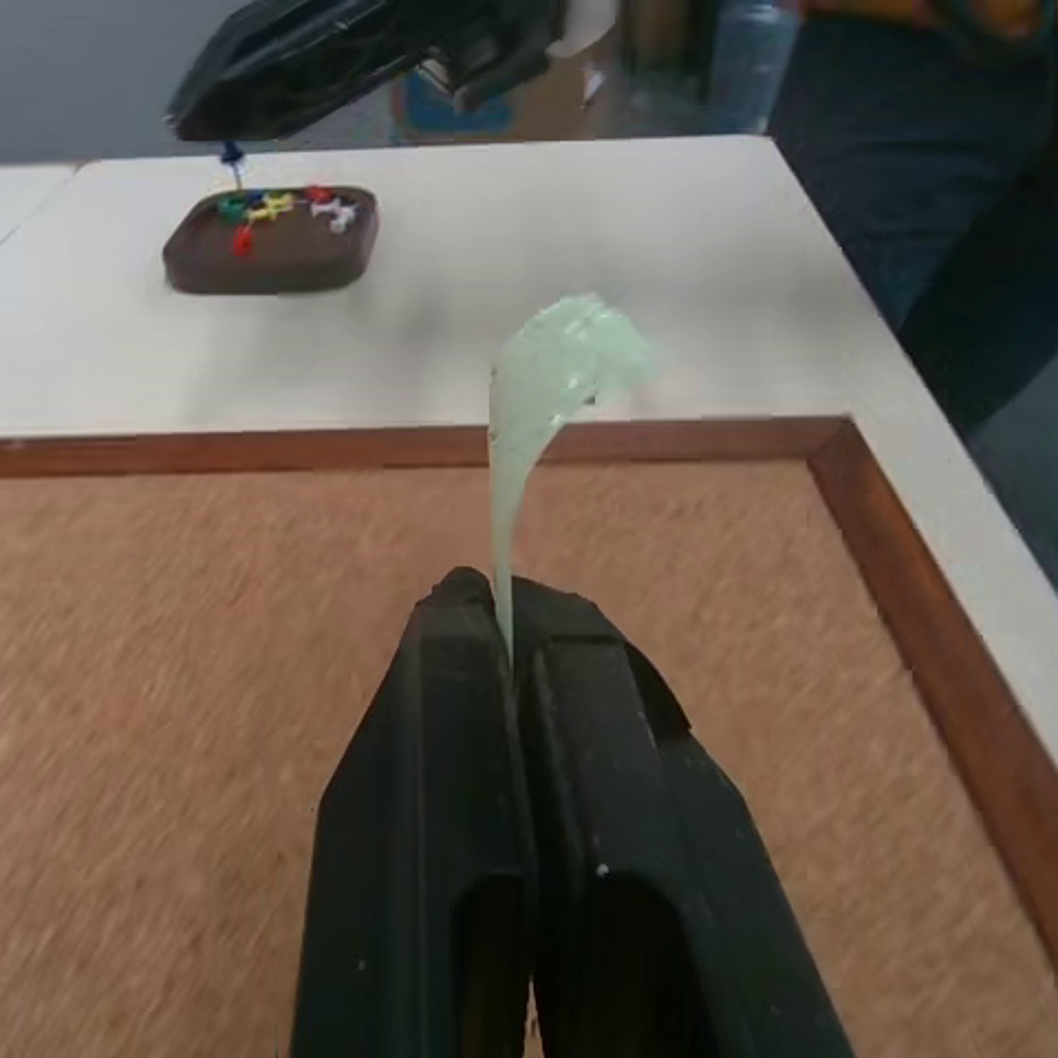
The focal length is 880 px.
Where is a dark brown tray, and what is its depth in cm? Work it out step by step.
Pixel: (267, 270)
Opposite edges: (165, 246), (372, 237)
Span in the image = √((372 - 165)² + (246 - 237)²) = 207 px
True span ≈ 9.2 cm
Distance = focal length × true span / span in the image = 880 × 9.2 / 207 = 39.1 cm
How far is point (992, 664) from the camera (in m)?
0.183
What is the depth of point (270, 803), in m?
0.170
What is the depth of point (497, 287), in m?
0.357
